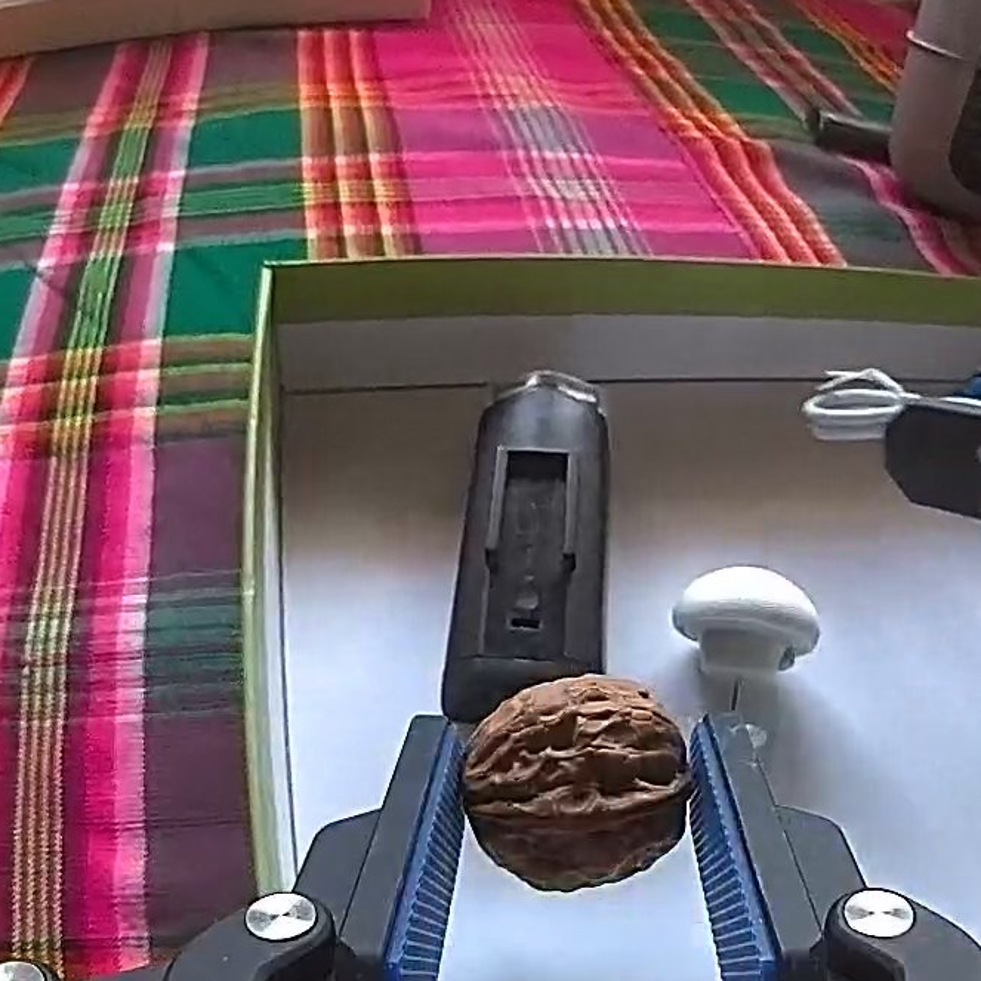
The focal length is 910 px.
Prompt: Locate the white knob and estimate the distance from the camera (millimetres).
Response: (747, 617), 147 millimetres

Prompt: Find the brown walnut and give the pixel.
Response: (577, 780)

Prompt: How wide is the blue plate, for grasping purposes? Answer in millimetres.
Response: This image doesn't seem to have a blue plate in it.

